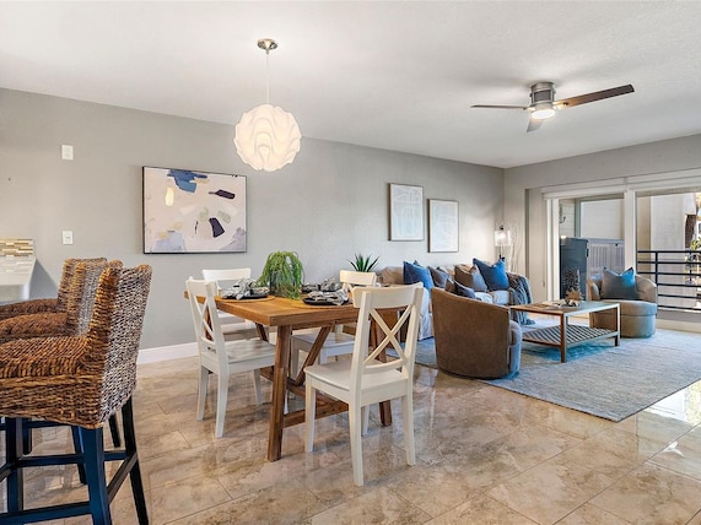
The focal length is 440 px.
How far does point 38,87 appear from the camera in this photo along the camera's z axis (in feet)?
11.7

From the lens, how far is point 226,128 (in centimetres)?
463

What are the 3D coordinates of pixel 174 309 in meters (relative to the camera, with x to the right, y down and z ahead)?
(-1.74, 0.47, 4.34)

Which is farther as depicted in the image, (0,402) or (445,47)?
(445,47)

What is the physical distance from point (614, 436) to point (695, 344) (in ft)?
10.5

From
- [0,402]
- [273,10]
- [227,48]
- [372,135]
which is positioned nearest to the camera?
[0,402]

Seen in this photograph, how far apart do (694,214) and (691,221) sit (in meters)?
0.10

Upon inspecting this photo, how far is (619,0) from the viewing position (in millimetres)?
2411

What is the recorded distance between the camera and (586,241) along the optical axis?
6.88 meters

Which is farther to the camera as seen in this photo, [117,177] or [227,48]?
[117,177]

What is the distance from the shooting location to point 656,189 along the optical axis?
18.9 feet

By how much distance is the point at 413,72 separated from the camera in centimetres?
335

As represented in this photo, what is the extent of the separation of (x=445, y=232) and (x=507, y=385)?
361 centimetres

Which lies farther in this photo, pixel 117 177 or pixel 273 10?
pixel 117 177

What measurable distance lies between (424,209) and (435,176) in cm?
56

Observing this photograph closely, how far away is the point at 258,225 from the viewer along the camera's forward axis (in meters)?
4.83

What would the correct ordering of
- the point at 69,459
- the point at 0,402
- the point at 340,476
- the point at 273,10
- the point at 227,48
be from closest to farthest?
the point at 0,402
the point at 69,459
the point at 340,476
the point at 273,10
the point at 227,48

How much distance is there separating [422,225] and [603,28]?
3.82m

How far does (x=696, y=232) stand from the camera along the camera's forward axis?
561 centimetres

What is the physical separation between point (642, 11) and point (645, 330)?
3.78 m

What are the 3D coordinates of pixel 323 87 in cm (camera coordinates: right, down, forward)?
(-23, -145, 363)

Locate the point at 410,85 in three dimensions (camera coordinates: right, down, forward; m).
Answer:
(0.50, -1.46, 3.60)

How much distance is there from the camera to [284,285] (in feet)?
9.26
